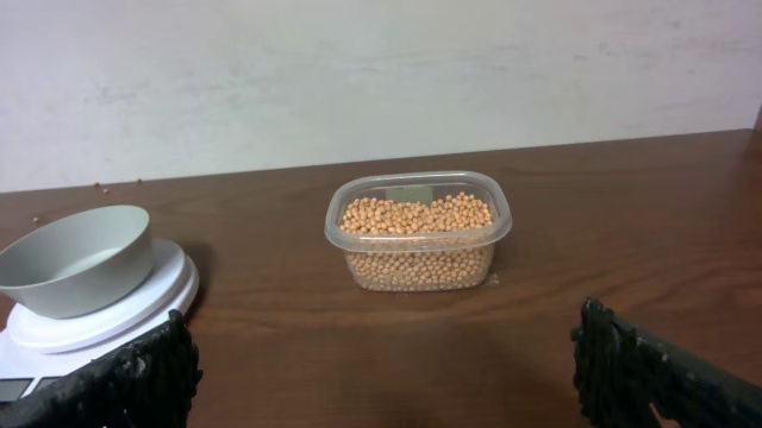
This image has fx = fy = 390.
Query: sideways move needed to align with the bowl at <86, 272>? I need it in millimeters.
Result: left by 220mm
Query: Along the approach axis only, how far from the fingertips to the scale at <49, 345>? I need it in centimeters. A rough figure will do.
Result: 15cm
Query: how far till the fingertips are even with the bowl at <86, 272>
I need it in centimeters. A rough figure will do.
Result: 17cm
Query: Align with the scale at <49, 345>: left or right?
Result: left
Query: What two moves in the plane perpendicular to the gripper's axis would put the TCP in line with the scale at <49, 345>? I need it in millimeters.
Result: left by 251mm, down by 143mm
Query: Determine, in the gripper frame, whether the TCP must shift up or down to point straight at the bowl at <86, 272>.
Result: down
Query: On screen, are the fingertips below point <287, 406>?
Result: no
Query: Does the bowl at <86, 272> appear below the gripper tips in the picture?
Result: no
